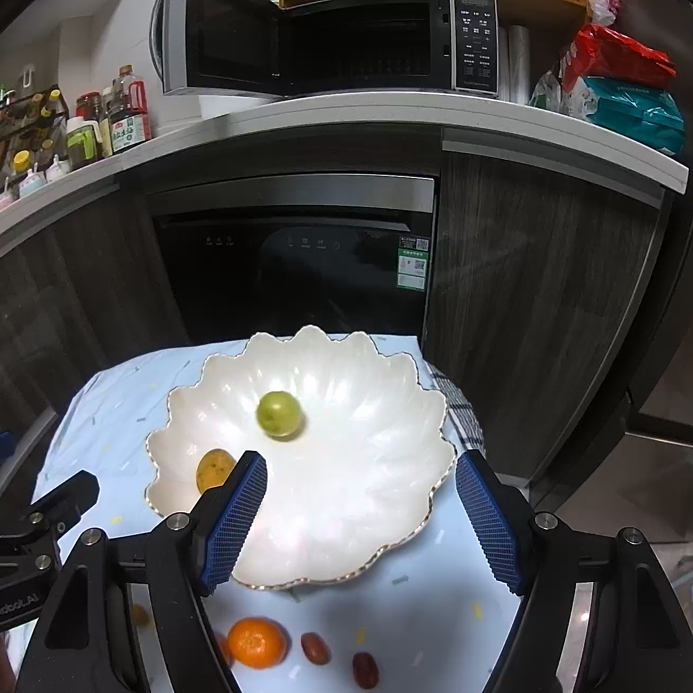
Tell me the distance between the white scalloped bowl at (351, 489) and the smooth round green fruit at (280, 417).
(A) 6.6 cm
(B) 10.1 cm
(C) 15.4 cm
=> B
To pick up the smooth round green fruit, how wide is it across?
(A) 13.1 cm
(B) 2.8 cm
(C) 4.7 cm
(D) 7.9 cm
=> C
